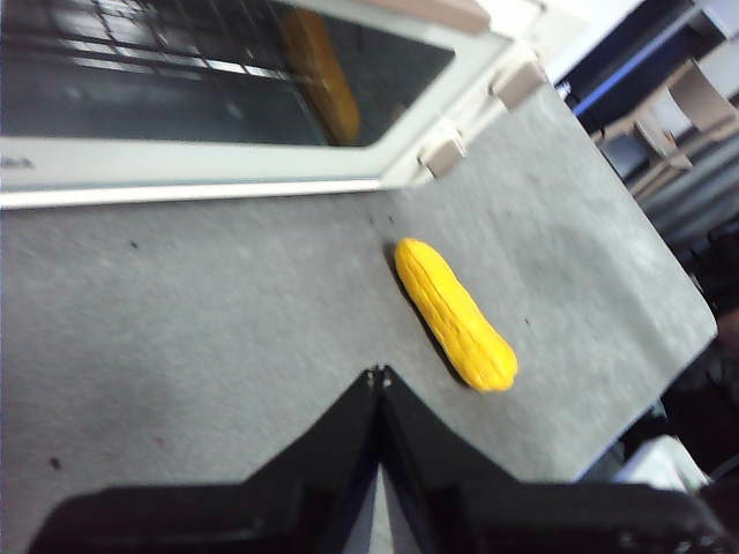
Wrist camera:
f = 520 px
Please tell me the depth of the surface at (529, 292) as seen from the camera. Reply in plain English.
That's 52.4 centimeters.
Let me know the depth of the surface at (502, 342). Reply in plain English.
That's 38.3 centimeters.
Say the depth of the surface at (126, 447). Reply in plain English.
The depth is 23.8 centimeters.
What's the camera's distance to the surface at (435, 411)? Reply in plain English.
Roughly 36.3 centimeters from the viewpoint.
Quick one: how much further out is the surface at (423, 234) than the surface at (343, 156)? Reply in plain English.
Depth difference is 11.5 centimeters.
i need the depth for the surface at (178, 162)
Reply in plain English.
27.0 centimeters from the camera.
